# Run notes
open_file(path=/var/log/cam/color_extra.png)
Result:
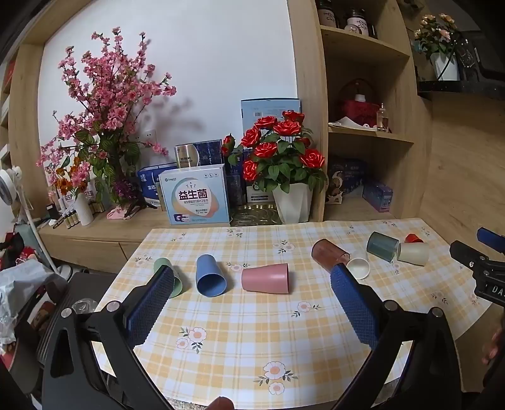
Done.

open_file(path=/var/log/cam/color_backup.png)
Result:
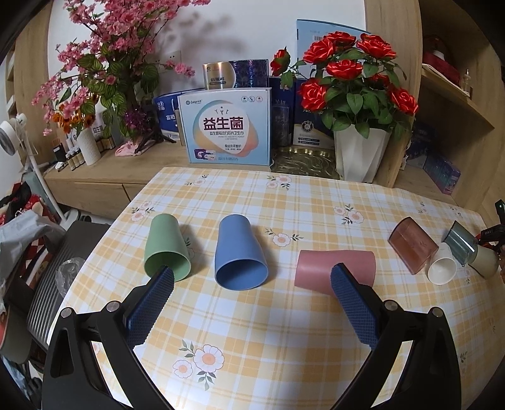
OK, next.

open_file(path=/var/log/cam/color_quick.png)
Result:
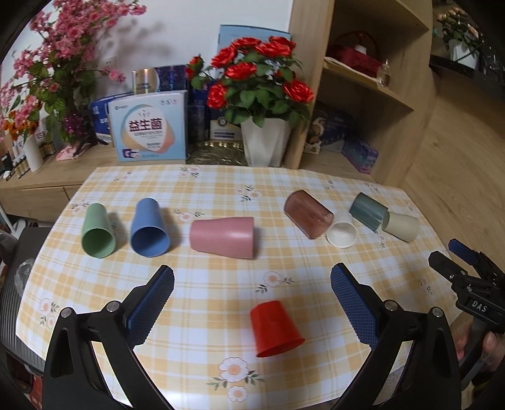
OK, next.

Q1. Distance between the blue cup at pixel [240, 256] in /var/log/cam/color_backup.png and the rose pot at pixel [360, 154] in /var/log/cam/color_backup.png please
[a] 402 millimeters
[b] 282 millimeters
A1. [a] 402 millimeters

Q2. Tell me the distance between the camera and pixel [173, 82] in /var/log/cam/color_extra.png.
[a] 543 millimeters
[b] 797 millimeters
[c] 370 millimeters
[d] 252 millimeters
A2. [b] 797 millimeters

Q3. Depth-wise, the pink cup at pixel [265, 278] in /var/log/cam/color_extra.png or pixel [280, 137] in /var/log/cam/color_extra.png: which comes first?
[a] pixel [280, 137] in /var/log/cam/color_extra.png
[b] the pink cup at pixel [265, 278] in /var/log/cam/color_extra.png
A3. [b] the pink cup at pixel [265, 278] in /var/log/cam/color_extra.png

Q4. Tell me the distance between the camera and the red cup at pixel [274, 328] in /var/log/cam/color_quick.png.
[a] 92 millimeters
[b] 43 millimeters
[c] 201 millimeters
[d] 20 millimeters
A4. [c] 201 millimeters

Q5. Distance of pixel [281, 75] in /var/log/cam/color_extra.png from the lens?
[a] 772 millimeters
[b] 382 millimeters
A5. [a] 772 millimeters

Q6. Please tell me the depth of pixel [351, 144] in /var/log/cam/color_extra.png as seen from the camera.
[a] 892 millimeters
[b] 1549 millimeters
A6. [a] 892 millimeters

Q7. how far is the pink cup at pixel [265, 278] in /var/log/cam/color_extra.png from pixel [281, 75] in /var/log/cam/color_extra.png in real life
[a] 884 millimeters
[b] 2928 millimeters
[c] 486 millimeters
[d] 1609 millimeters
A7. [a] 884 millimeters

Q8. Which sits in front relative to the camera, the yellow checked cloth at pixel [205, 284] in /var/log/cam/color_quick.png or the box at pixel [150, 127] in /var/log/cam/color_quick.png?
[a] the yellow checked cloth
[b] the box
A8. [a] the yellow checked cloth

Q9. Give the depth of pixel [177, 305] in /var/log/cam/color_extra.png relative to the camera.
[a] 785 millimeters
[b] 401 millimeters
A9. [b] 401 millimeters

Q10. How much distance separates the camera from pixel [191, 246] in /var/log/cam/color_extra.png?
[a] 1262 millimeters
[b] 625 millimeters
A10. [b] 625 millimeters

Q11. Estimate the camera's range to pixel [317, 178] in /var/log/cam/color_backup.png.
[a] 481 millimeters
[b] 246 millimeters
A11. [a] 481 millimeters

